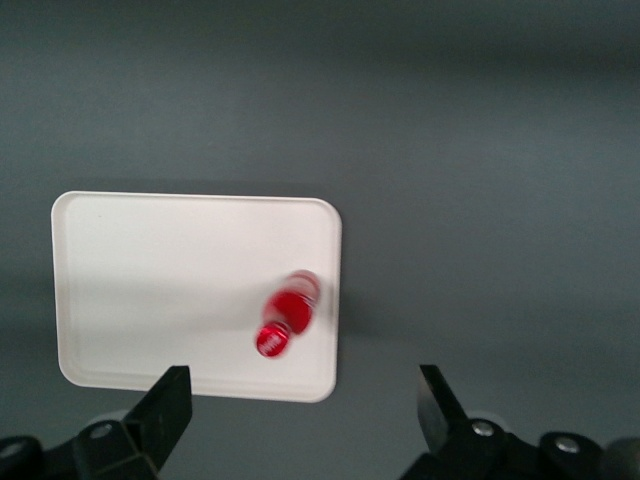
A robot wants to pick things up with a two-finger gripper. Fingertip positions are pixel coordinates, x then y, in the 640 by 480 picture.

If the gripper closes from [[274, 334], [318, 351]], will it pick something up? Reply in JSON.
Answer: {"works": false, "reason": "finger_hits_object"}

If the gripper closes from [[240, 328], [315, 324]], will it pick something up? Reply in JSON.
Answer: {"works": true}

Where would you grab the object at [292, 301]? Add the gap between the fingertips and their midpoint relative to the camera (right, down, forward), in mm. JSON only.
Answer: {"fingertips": [[256, 310], [306, 333]], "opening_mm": 50, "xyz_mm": [-39, 74, 347]}

